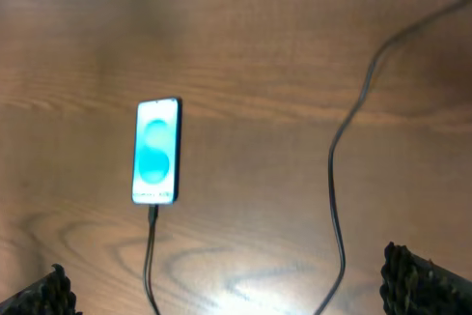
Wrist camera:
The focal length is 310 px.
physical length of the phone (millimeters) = 158
